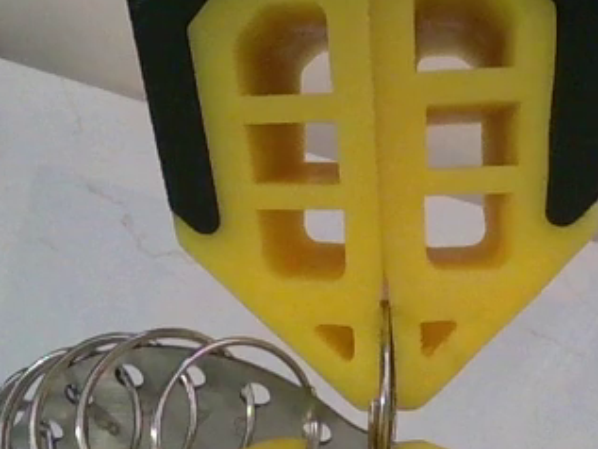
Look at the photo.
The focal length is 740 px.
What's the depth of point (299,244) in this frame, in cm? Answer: approx. 9.6 cm
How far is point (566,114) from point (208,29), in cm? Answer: approx. 4.0 cm
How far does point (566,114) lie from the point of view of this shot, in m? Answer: approx. 0.078 m
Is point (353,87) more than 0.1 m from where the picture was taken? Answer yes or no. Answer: no
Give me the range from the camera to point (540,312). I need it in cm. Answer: approx. 56.8 cm
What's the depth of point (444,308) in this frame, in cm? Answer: approx. 9.1 cm
